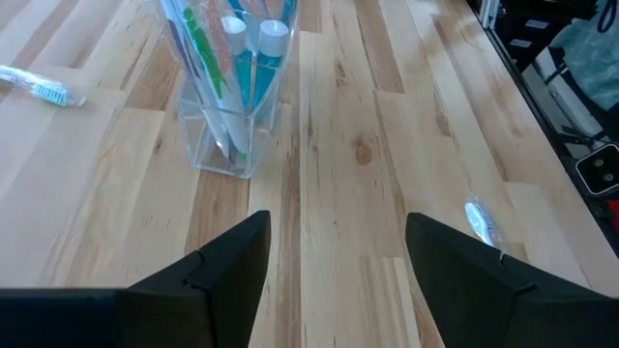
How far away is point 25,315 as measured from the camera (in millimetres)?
34

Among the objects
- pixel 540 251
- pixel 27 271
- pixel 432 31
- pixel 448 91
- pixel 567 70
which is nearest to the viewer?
pixel 27 271

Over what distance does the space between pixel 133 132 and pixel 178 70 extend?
96mm

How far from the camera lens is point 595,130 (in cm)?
191.0

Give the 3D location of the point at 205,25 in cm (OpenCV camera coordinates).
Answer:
(-7.4, -10.6, 21.8)

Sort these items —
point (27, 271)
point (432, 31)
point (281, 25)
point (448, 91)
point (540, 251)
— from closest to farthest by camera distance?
1. point (27, 271)
2. point (281, 25)
3. point (540, 251)
4. point (448, 91)
5. point (432, 31)

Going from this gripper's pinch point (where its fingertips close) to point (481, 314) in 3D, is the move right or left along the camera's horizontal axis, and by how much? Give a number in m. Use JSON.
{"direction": "right", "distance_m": 0.027}

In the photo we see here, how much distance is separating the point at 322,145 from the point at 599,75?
2.531 metres

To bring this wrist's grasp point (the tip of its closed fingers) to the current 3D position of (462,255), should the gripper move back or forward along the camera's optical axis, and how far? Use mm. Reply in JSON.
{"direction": "back", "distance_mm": 36}

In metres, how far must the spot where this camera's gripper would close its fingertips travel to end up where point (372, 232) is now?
0.171

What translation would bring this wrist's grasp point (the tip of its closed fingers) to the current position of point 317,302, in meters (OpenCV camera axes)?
(-0.006, 0.074, 0.122)

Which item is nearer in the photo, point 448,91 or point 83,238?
point 83,238

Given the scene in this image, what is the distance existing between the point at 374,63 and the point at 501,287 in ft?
1.301

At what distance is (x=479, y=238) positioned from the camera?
288 millimetres

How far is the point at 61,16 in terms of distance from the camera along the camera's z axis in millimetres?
351

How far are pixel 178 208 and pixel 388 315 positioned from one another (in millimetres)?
184

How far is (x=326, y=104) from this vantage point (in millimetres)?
352

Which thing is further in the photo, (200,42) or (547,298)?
(200,42)

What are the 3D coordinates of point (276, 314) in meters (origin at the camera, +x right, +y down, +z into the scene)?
(-0.025, 0.098, 0.221)

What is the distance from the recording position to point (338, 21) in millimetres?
456

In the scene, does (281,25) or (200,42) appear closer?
(200,42)

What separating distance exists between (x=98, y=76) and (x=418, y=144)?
34.0 cm

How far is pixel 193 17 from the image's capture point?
0.699 ft

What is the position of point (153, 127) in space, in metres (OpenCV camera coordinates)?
(-0.148, -0.046, 0.291)

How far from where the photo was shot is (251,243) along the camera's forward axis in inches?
3.28

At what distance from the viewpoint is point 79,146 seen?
0.266m

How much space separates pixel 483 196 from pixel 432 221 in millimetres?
264
